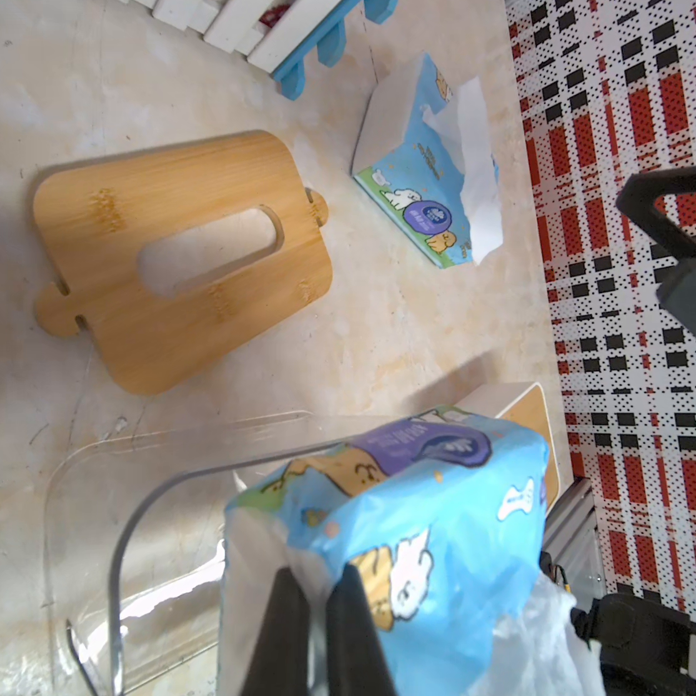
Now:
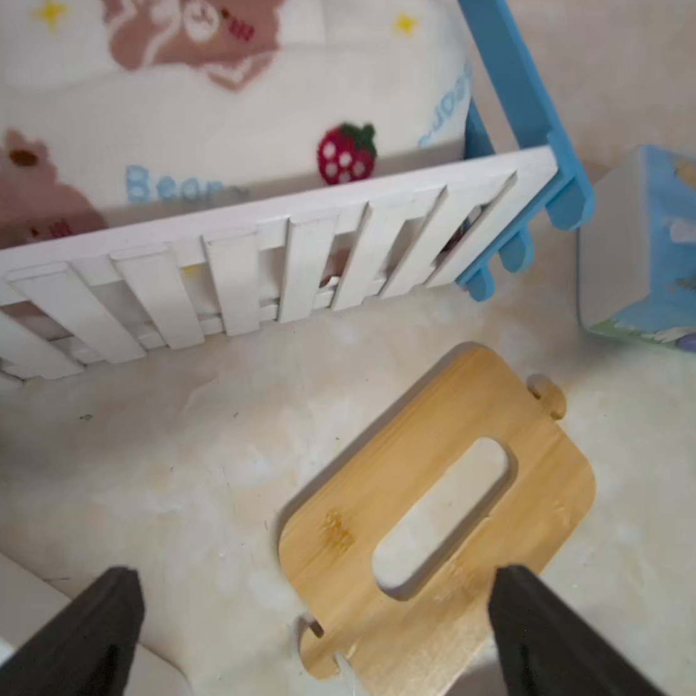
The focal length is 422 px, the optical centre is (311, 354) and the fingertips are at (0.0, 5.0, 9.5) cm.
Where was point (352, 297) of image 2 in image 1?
[177, 14]
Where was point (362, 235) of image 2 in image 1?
out of view
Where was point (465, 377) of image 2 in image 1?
[260, 152]
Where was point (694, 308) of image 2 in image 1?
[421, 173]
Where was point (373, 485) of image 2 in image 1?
[157, 190]
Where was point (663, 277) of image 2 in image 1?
[412, 137]
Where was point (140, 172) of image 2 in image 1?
out of view
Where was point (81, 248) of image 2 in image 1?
out of view
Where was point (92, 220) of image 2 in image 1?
out of view
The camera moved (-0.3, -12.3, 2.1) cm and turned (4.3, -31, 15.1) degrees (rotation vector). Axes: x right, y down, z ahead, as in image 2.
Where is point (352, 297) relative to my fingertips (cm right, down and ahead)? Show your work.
In image 1: (177, 14)
Lens distortion: small
Corrected for the turn = (177, 14) rotated by (-4.3, 31, -15.1) degrees = (338, 95)
Shift in y = 95 - 297 = -202 px
Pixels from centre = 95 - 354 = -259 px
Depth = (focal length × move down - pixels from centre × move ahead) / shift = (422 × (-12.3) - (-259) × 2.1) / (-202) = (-5190.6 - (-543.9)) / (-202) = -4646.7 / (-202) = 23.0 cm
Right of the camera ≈ 2.2 cm
Down from the camera ≈ -2.9 cm
Offset = (right, down, depth) - fingertips = (2.2, -2.9, 23.0) - (0.0, 5.0, 9.5) = (2.2, -7.9, 13.5) cm
Is that point where the fingertips would close? no
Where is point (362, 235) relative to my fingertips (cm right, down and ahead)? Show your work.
In image 1: out of view, so can't triangulate
Depth by eye ≈ 17.3 cm
Right of the camera ≈ 2.1 cm
Down from the camera ≈ -4.6 cm
Offset = (right, down, depth) - fingertips = (2.1, -4.6, 17.3) - (0.0, 5.0, 9.5) = (2.1, -9.6, 7.8) cm
Is that point where the fingertips would close? no
